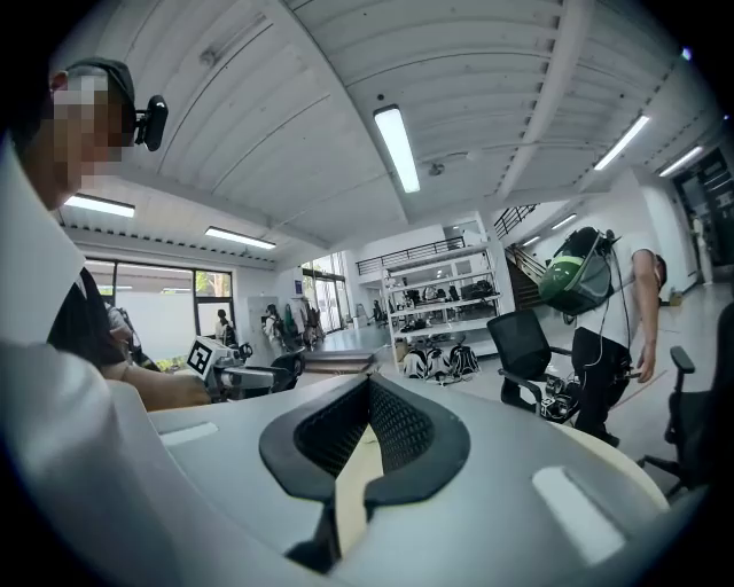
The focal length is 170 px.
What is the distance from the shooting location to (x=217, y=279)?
3.33 m

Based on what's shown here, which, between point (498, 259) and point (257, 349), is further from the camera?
point (257, 349)

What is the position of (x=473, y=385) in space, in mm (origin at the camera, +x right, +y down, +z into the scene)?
(1301, 1195, 1797)

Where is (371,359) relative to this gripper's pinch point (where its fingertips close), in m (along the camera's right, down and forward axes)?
(0.067, 1.388, 3.318)

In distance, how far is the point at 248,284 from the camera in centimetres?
386.0

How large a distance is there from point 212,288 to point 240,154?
10.874 feet

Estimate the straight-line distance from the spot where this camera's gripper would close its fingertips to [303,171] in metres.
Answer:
2.30

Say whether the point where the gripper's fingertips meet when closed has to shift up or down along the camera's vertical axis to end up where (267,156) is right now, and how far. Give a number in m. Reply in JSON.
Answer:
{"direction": "up", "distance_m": 1.431}

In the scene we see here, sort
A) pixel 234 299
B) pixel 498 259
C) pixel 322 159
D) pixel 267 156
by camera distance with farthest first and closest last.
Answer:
pixel 234 299
pixel 498 259
pixel 322 159
pixel 267 156

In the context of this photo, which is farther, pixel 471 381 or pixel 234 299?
pixel 234 299

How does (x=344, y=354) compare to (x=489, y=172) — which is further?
(x=344, y=354)

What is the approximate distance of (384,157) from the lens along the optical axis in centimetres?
164.5

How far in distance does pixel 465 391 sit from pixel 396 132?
2710 millimetres

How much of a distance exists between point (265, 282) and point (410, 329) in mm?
3912

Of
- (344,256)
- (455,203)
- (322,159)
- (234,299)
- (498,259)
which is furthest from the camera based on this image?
(344,256)

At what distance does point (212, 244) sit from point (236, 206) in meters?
1.62

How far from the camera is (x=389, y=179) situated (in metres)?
1.88

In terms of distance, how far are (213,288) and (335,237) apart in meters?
3.11

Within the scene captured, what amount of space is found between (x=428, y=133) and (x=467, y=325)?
9.144ft

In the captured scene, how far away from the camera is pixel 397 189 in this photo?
87.02 inches

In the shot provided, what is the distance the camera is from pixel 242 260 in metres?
3.72

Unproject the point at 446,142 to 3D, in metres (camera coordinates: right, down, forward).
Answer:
(0.911, -1.706, 1.550)

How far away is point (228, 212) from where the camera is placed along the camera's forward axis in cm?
182.9

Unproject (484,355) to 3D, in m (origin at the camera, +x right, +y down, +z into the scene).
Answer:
(1.957, 1.118, 2.494)

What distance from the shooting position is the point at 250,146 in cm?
119.0

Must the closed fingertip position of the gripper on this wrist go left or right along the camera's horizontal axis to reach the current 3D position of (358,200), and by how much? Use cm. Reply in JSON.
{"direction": "left", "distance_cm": 14.5}

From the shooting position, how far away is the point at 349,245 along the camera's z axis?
3831 millimetres
